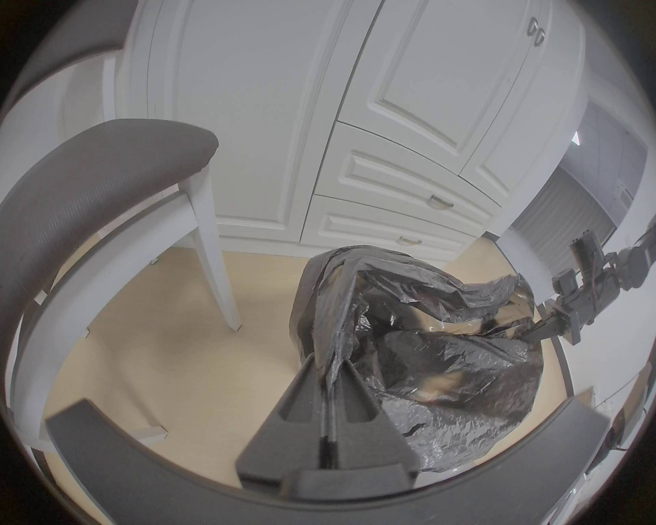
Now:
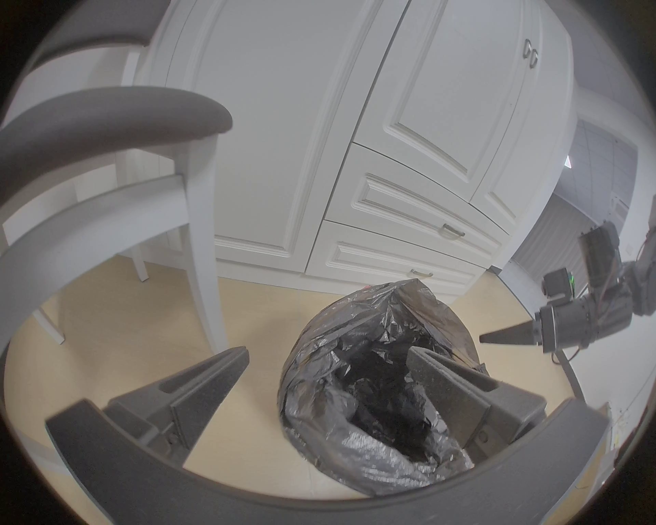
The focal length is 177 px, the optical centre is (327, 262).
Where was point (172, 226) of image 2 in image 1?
[184, 233]
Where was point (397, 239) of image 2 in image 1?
[386, 209]
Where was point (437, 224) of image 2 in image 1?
[425, 195]
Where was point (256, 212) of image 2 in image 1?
[251, 192]
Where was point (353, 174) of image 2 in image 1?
[339, 151]
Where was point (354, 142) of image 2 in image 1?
[338, 120]
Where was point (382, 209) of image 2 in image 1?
[369, 182]
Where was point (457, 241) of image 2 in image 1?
[446, 211]
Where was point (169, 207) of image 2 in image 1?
[183, 220]
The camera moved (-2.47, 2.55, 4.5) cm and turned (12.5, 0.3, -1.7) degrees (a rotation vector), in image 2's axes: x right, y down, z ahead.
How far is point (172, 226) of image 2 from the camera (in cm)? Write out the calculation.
In image 1: (184, 233)
Lens distortion: too large to triangulate
Depth by eye: about 10.4 cm
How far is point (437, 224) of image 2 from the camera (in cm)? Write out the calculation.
In image 1: (425, 195)
Lens distortion: too large to triangulate
Depth by eye: about 45.8 cm
